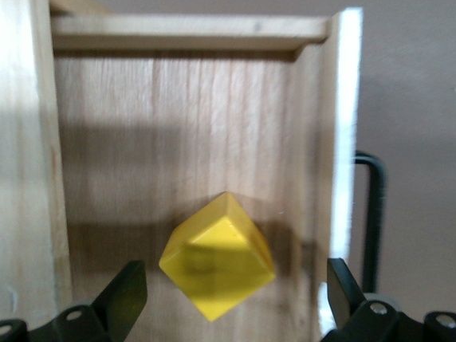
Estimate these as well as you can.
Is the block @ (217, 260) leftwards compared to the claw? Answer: yes
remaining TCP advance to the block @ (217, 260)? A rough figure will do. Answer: Roughly 1 cm ahead of the tips.
